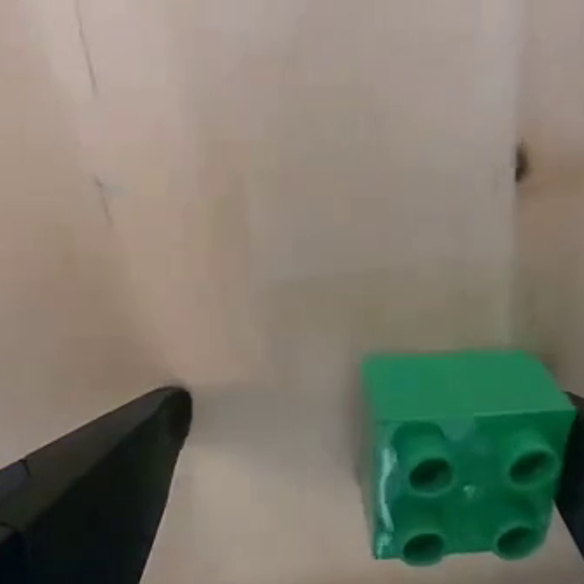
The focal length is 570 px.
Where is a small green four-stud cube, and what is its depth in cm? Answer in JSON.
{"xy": [464, 457], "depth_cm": 9.0}
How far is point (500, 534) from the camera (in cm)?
9.7
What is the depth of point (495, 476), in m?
0.092
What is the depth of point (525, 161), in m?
0.093
